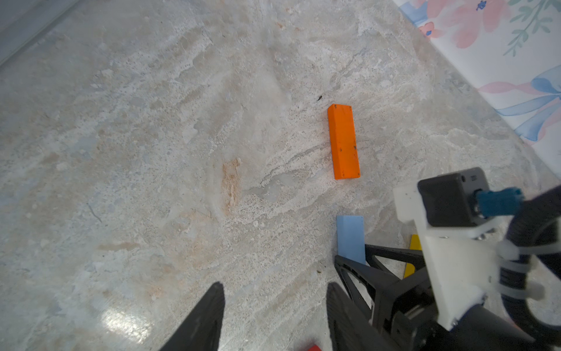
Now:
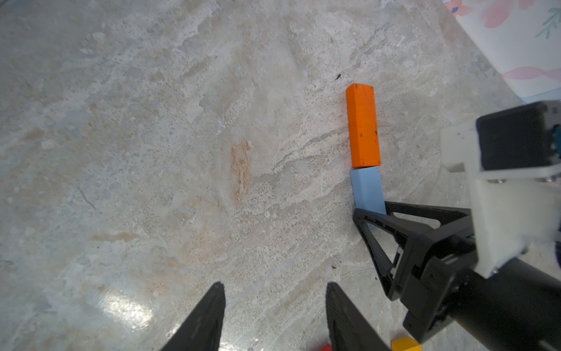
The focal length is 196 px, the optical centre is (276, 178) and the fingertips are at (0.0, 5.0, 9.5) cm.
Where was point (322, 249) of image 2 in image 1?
[307, 254]
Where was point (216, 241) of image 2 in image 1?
[209, 248]
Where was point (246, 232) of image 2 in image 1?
[236, 240]
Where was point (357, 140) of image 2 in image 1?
[338, 155]
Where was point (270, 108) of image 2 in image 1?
[257, 128]
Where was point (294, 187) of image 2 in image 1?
[280, 198]
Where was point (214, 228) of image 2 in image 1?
[206, 237]
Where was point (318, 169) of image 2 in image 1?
[303, 181]
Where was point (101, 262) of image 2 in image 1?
[106, 269]
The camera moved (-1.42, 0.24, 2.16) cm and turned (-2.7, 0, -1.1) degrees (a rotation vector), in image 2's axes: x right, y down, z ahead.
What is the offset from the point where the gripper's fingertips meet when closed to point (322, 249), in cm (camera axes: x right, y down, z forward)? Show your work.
Same point in image 1: (307, 254)
Lens distortion: small
With the camera's turn undone = (307, 254) rotated by (2.7, 0, 1.1) degrees = (305, 244)
Disparity in x = 305 - 322 = -17 px
Pixels from centre = 305 - 276 = 29 px
Depth = (focal length * move right - pixels from centre * move ahead) / disparity = (196 * (-1.42) - 29 * 2.16) / (-17) = (-278.32 - 62.64) / (-17) = -340.96 / (-17) = 20.1 cm
Right of the camera: about 4.7 cm
Down from the camera: about 6.8 cm
Offset = (right, down, depth) - fingertips = (4.7, 6.8, 20.1) - (0.0, 5.0, 9.5) = (4.7, 1.8, 10.6) cm
Between the fingers? no
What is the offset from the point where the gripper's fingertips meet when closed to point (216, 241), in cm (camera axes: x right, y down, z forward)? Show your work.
Same point in image 1: (209, 248)
Lens distortion: small
With the camera's turn undone = (209, 248) rotated by (2.7, 0, 1.1) degrees = (209, 236)
Disparity in x = 209 - 216 = -7 px, too small to triangulate
Depth by eye: about 17.2 cm
Right of the camera: about -5.2 cm
Down from the camera: about 5.1 cm
Offset = (right, down, depth) - fingertips = (-5.2, 5.1, 17.2) - (0.0, 5.0, 9.5) = (-5.2, 0.1, 7.7) cm
Between the fingers? no
